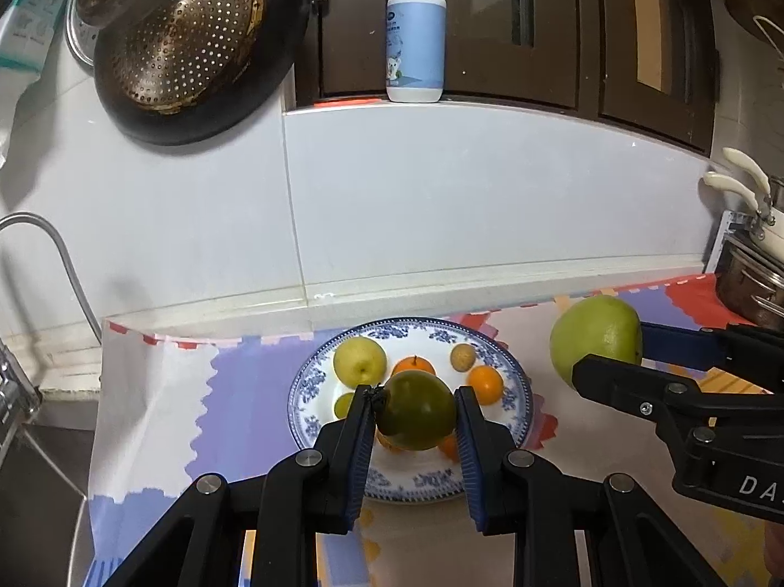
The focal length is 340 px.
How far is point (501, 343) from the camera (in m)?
0.369
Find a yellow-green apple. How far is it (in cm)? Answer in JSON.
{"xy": [359, 360], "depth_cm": 29.2}
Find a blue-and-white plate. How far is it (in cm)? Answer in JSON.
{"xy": [515, 376], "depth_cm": 31.0}
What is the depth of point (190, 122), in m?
0.216
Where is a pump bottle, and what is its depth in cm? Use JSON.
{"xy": [416, 30], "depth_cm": 24.2}
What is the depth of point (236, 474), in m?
0.226
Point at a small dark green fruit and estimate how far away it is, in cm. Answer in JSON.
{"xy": [418, 410], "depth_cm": 10.2}
